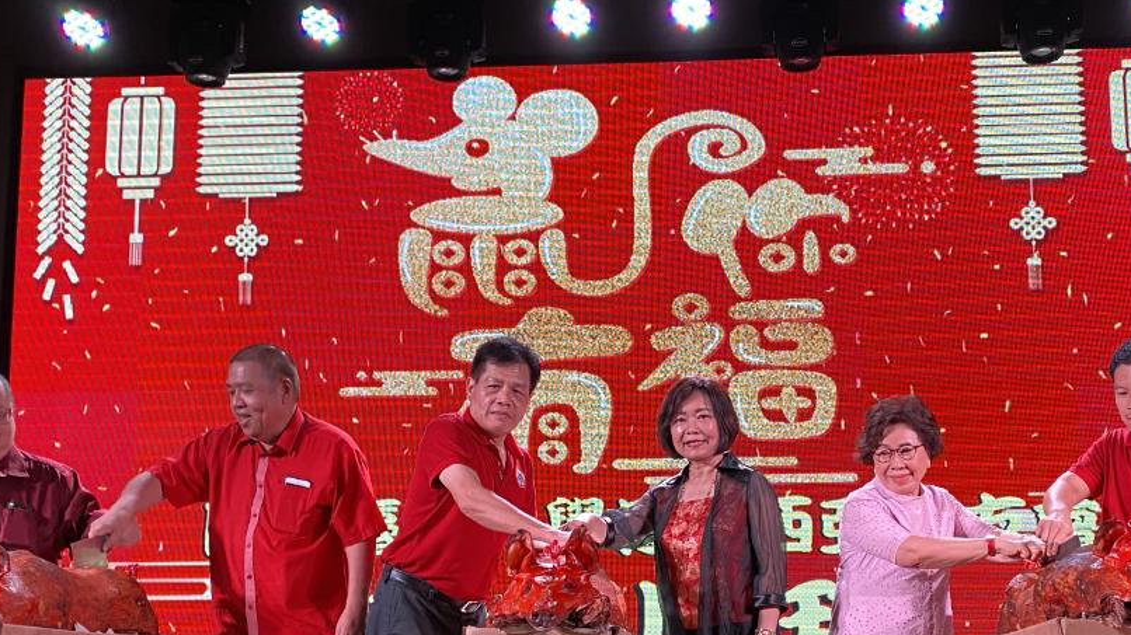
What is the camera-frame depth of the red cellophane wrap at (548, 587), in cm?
278.1
